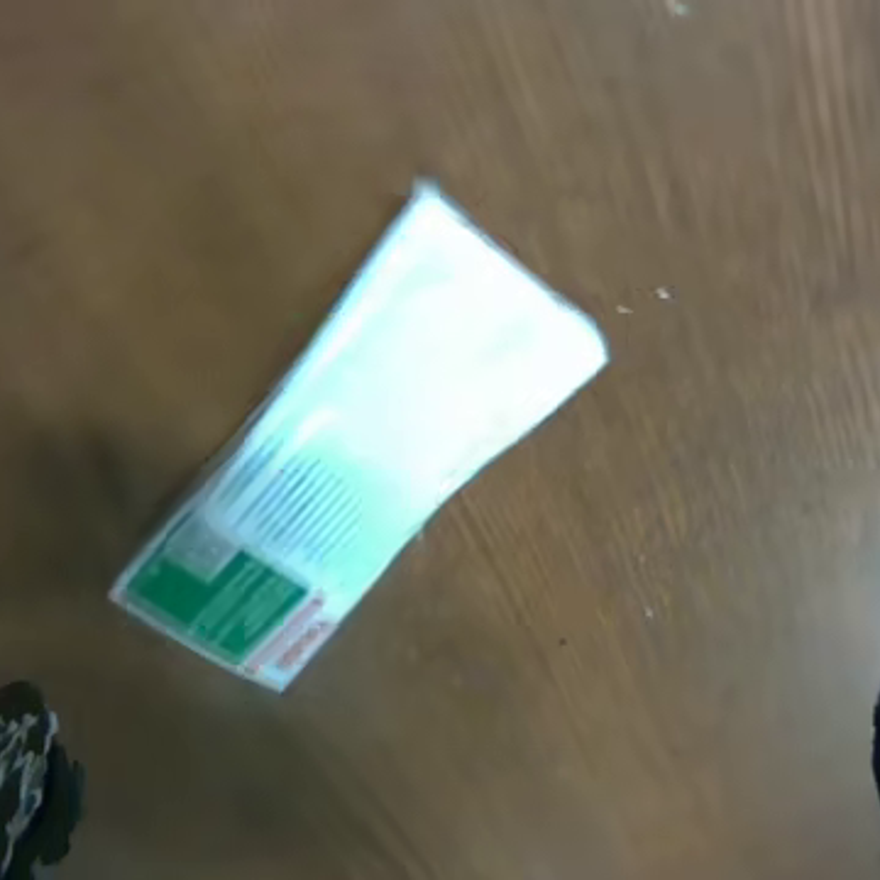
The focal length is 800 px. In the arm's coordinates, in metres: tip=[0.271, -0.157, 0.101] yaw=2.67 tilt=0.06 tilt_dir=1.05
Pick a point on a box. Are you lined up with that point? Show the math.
Box: pixel (360, 441)
Spot straight below the gripper: (436, 420)
Gap right in the picture ≈ -0.016 m
Gap up in the picture ≈ -0.005 m
Picture right, in the arm's axes = (cos(yaw), sin(yaw)) = (cos(2.67), sin(2.67)) = (-0.891, 0.454)
Picture up, in the arm's axes = (-sin(yaw), cos(yaw)) = (-0.454, -0.891)
Move = gap right × picture right + gap up × picture up = -0.016 × (-0.891, 0.454) + (-0.005) × (-0.454, -0.891) = (0.017, -0.003) m
Goal = tip + move = (0.271, -0.157) + (0.017, -0.003) = (0.288, -0.160) m
Distance to move = √(0.017² + (-0.003)²) = 0.017 m
Lined up (within 0.02 m)? 0.017 < 0.02, so yes
